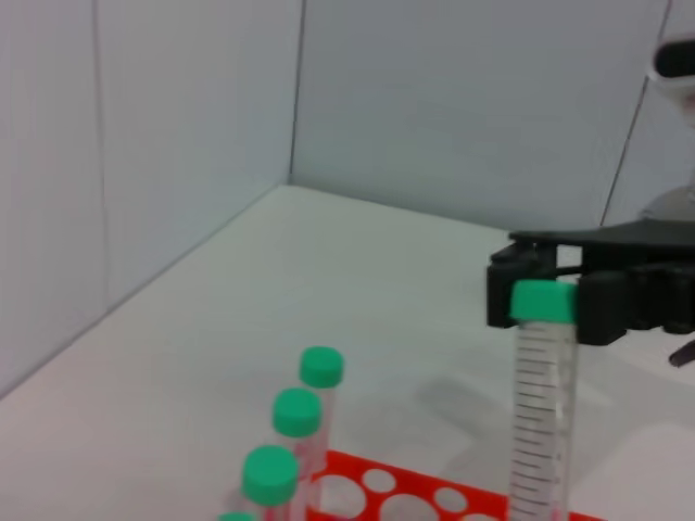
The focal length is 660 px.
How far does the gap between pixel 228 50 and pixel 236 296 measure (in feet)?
0.73

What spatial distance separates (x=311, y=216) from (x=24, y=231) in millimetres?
378

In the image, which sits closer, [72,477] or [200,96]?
[72,477]

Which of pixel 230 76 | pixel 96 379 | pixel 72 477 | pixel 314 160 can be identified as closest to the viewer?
pixel 72 477

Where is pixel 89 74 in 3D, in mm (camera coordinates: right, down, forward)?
(-160, -121, 427)

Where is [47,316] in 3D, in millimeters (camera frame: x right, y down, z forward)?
(-199, 36, 453)

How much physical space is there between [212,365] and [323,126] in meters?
0.40

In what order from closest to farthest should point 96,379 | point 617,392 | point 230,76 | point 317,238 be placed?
point 96,379 → point 617,392 → point 230,76 → point 317,238

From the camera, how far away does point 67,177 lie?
17.09 inches

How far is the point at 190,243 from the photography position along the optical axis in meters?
0.63

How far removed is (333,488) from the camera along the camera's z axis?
372 millimetres

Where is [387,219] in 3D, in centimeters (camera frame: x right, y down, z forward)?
(5.5, -5.1, 77.3)

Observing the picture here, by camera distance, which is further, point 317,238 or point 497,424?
point 317,238

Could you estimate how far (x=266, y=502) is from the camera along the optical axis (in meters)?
0.24

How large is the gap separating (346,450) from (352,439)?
0.46 inches

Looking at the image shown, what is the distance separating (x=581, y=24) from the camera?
684 millimetres

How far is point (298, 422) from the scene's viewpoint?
0.27 m

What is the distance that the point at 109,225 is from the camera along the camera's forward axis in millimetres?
493

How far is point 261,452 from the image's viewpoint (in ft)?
0.82

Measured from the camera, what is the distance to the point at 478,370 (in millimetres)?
523

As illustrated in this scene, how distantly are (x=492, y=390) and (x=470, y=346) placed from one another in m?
0.06

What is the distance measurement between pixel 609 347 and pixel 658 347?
49 millimetres
